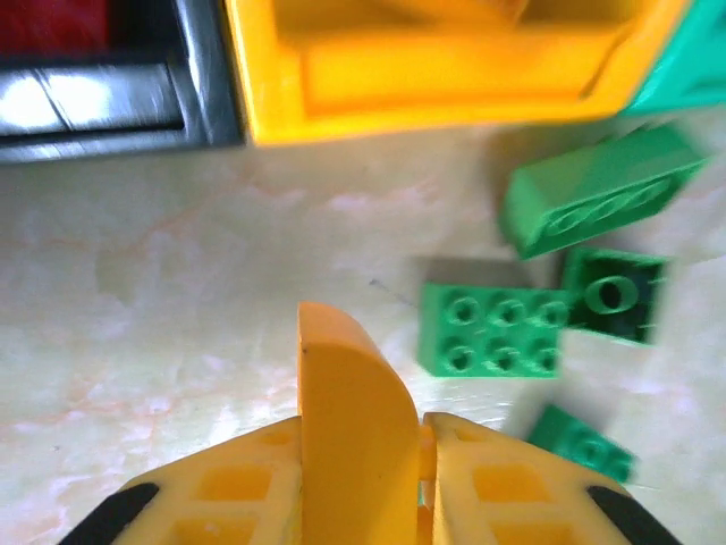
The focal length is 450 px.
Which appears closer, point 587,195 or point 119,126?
point 119,126

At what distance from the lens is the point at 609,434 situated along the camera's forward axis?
0.609ft

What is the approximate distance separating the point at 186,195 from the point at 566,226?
5.21 inches

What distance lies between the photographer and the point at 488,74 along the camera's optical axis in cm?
12.5

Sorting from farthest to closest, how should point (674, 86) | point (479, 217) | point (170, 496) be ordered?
1. point (479, 217)
2. point (674, 86)
3. point (170, 496)

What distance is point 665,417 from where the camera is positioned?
0.19 meters

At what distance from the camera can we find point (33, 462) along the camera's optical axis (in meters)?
0.15

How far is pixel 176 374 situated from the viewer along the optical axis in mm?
155

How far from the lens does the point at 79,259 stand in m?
0.15

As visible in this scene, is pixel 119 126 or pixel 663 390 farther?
pixel 663 390

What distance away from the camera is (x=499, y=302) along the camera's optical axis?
5.97 inches

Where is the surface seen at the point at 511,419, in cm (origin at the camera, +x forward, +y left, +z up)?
(17.8, -5.9, -5.9)

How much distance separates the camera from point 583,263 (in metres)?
0.17

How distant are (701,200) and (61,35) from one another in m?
0.24

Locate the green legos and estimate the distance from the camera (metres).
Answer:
(492, 329), 0.154 metres

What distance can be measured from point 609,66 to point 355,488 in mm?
134

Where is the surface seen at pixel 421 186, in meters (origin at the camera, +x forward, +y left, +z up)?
(0.167, -0.022, 0.032)

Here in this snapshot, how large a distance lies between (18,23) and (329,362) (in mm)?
129
